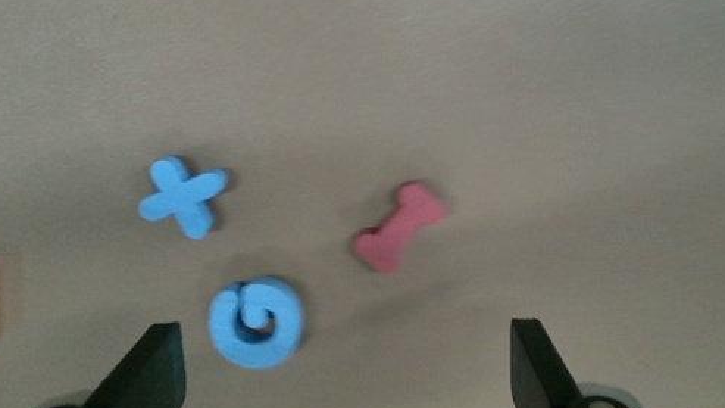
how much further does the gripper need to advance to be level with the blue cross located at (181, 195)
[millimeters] 36
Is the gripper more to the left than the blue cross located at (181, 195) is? no
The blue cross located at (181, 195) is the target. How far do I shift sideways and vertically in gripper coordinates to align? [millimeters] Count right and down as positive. [-59, -32]
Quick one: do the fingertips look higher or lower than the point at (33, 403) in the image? higher
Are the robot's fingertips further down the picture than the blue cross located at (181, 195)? yes
